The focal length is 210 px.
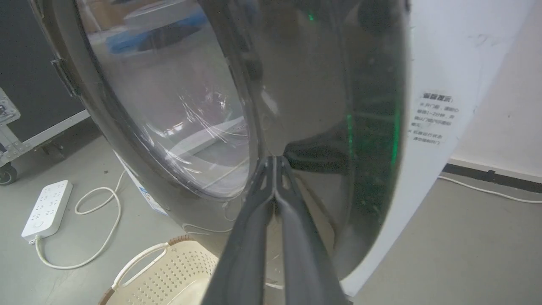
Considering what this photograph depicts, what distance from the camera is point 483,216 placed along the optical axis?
60.5 centimetres

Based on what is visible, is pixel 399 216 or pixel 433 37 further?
pixel 399 216

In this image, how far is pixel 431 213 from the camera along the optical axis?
0.629m

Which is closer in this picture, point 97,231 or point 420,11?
point 420,11

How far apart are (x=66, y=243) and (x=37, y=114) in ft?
1.808

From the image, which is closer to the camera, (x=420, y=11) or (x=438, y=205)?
(x=420, y=11)

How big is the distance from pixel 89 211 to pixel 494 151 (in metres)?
1.369

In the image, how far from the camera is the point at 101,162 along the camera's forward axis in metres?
0.912

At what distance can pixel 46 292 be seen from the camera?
0.496 metres

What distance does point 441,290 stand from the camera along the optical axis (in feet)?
1.534

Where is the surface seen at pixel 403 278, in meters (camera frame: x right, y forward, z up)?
(0.332, 0.497, -0.317)

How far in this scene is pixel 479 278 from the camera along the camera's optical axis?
1.569 ft

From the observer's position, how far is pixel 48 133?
2.711 feet

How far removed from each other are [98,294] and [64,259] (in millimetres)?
186

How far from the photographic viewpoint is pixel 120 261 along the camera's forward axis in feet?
1.827

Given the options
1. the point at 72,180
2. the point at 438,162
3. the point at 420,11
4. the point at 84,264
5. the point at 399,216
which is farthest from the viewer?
the point at 72,180

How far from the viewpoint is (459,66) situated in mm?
145

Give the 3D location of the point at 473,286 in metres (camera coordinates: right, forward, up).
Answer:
(0.495, 0.466, -0.331)

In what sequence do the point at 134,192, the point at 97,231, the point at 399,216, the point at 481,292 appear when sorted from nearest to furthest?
the point at 399,216 → the point at 481,292 → the point at 97,231 → the point at 134,192

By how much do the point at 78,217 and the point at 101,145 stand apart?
461 millimetres

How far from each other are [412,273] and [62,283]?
35.87 inches

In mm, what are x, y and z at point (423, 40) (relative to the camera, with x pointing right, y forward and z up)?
(113, 146, 81)

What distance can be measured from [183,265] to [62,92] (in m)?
0.922
